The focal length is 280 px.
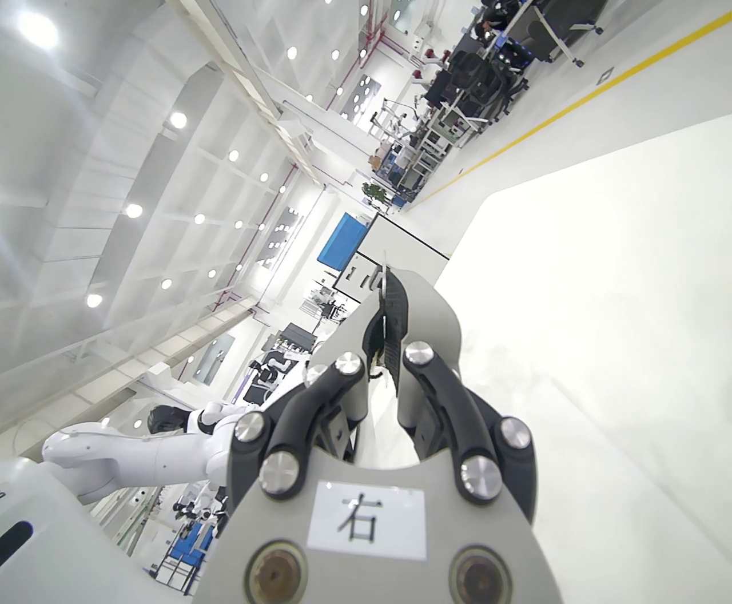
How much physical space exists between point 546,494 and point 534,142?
2.999 m

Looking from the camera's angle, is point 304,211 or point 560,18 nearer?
point 560,18

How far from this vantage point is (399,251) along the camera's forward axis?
84.55 inches

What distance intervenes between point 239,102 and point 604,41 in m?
4.586

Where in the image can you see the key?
[383, 269]

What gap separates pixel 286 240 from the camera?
642.8 cm

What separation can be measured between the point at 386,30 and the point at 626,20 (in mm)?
5916

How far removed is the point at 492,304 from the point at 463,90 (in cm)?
462.8

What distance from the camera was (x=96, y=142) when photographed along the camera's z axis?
253.3 cm

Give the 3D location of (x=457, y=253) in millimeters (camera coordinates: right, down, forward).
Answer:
(201, -82, 644)

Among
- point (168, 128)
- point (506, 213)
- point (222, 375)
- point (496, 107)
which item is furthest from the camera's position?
point (222, 375)

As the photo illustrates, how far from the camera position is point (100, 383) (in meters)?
3.834

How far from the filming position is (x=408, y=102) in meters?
6.017

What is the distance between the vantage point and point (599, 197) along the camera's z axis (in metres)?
0.321

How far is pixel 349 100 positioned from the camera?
20.444 ft

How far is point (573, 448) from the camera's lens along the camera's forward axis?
0.209m

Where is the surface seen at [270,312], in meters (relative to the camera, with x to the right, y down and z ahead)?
(-2.425, 0.584, 6.400)

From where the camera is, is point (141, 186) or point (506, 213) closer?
point (506, 213)
